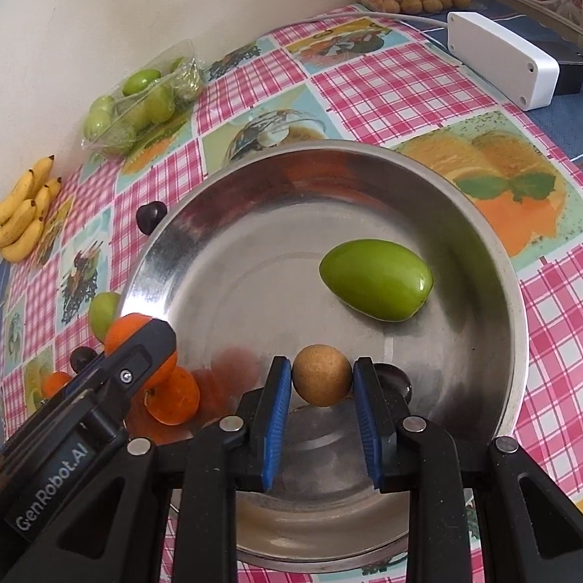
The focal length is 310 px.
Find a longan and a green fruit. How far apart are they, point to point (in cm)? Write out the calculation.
Longan: at (321, 375), depth: about 11.5 cm
Green fruit: at (377, 280), depth: about 13.4 cm
Difference across the image: about 4.4 cm
Depth difference = 13.4 - 11.5 = 1.9 cm
Distance = sqrt(difference across the image^2 + depth difference^2) = sqrt(4.4^2 + 1.9^2) = 4.8 cm
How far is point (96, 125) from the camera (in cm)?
27.6
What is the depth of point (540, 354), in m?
0.123
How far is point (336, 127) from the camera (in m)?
0.217
